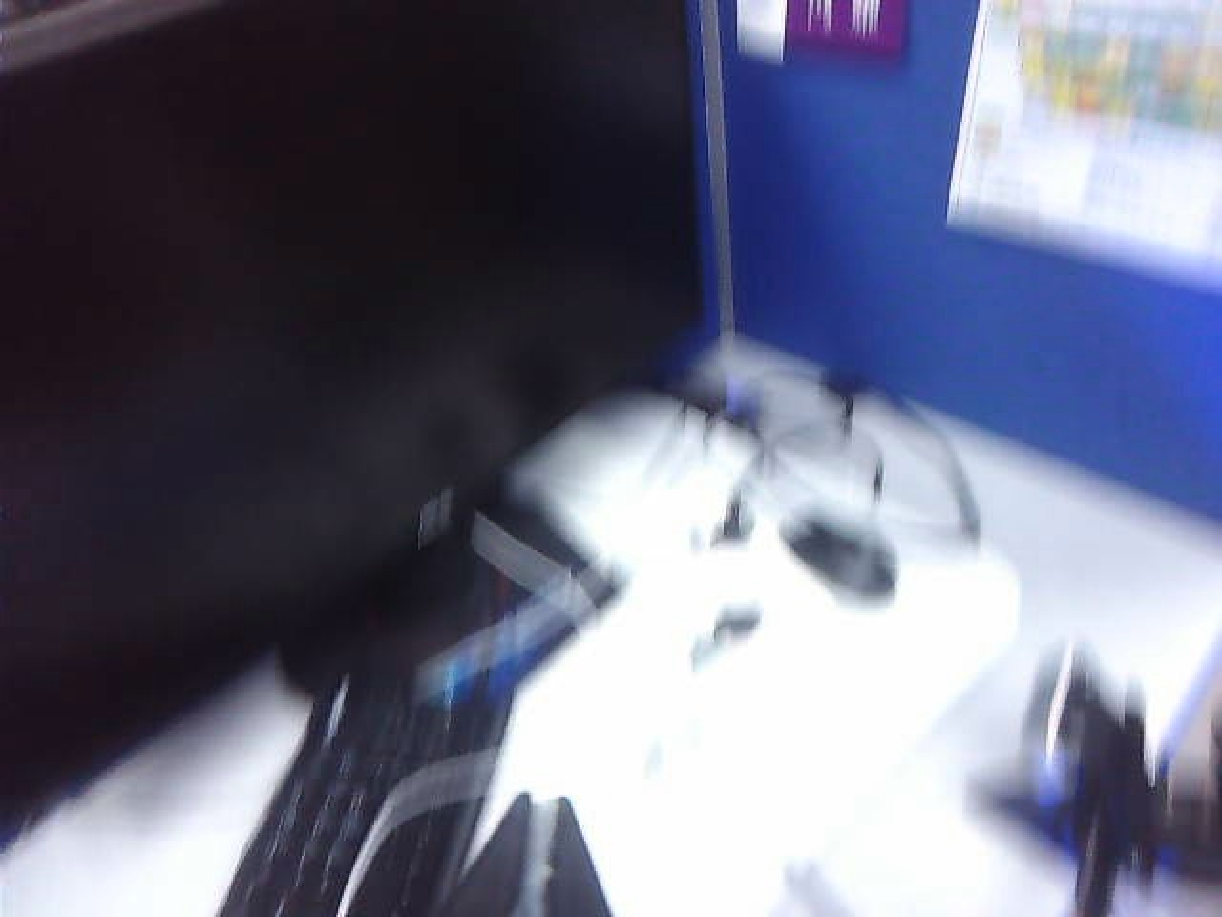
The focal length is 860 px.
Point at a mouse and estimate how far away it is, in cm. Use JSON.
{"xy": [854, 562], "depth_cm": 69.4}
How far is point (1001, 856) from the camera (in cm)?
59.8
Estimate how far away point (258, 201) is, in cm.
44.6
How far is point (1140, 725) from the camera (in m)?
0.555
